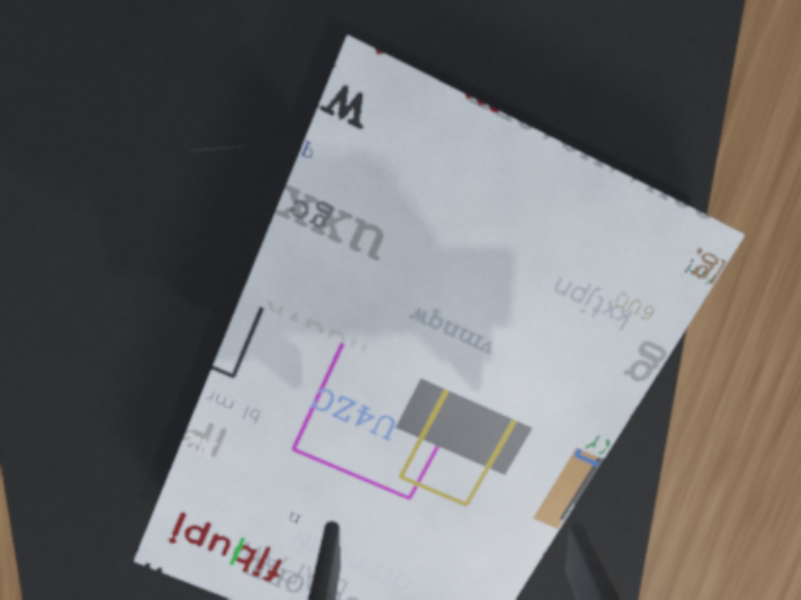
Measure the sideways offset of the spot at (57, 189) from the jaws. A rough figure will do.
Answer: Left 13 cm
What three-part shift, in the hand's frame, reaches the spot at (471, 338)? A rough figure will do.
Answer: Right 1 cm, up 3 cm and forward 6 cm
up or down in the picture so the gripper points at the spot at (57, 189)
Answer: Up
